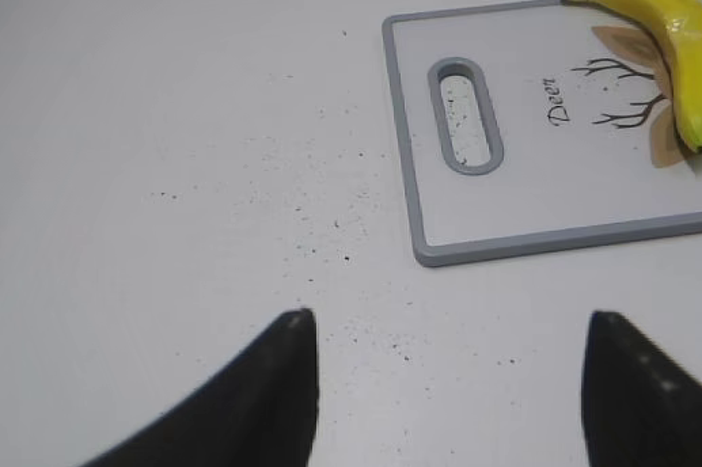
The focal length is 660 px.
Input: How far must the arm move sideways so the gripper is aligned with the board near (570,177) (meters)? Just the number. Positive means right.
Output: +0.077
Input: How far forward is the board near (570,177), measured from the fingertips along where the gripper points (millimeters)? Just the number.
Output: 282
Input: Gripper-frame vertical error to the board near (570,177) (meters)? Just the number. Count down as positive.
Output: +0.066
